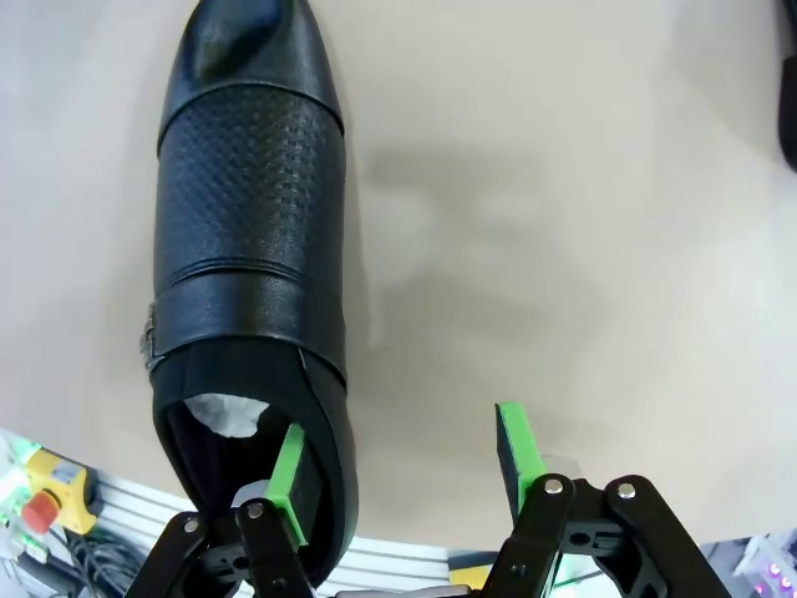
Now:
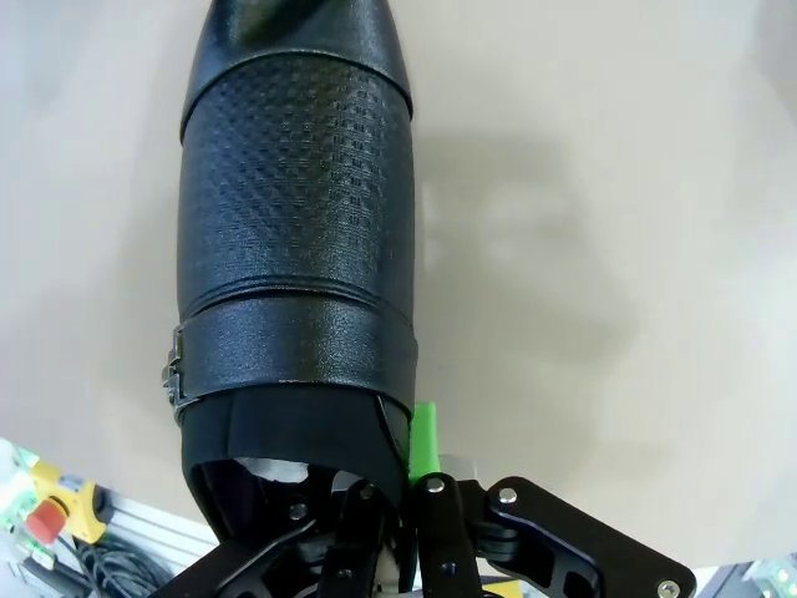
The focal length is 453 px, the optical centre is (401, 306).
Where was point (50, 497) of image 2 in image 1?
[43, 490]
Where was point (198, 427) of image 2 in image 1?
[164, 379]
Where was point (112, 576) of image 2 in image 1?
[103, 568]
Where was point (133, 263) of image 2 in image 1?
[119, 263]
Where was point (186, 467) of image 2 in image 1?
[155, 415]
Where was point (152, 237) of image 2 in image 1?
[135, 240]
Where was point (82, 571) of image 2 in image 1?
[74, 564]
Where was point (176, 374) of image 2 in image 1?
[150, 340]
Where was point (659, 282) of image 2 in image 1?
[581, 271]
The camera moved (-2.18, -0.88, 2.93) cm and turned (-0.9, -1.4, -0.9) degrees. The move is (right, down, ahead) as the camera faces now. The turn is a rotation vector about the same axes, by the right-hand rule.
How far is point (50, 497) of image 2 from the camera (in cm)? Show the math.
In image 1: (43, 490)
Lens distortion: too large to triangulate
Estimated depth: about 32.9 cm
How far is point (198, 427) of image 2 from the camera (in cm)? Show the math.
In image 1: (164, 379)
Lens distortion: too large to triangulate
Estimated depth: about 9.8 cm
